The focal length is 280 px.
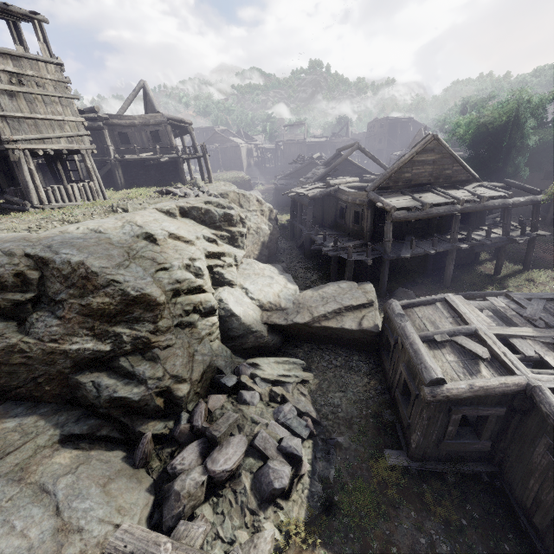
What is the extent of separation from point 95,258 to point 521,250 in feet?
96.8

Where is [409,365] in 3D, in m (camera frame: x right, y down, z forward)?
(4.22, 2.84, 8.85)

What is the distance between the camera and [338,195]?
20844mm

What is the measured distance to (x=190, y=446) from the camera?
25.6 feet

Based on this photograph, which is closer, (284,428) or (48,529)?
(48,529)

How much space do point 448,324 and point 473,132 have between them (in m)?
25.8

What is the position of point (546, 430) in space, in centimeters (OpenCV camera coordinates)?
(631, 359, 648)

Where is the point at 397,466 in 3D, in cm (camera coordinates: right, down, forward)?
(356, 557, 816)

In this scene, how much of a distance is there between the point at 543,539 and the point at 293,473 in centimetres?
588

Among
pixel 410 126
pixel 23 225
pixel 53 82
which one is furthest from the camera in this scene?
pixel 410 126

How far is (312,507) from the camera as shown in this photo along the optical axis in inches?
289

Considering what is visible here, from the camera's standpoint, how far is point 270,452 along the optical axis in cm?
792

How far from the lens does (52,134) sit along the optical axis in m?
13.5

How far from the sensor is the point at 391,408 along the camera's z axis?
32.2 feet

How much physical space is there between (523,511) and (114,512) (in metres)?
10.0

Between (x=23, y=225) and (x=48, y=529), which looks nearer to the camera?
(x=48, y=529)

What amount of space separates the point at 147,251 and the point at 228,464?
298 inches

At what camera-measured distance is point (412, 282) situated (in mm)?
18562

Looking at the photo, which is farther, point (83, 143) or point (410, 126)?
point (410, 126)

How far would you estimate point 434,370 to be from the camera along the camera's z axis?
7.50 m

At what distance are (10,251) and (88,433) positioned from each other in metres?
5.67

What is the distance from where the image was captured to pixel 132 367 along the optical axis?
27.5 feet

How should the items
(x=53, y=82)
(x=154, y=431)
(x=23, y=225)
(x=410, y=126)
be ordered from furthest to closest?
(x=410, y=126), (x=53, y=82), (x=23, y=225), (x=154, y=431)
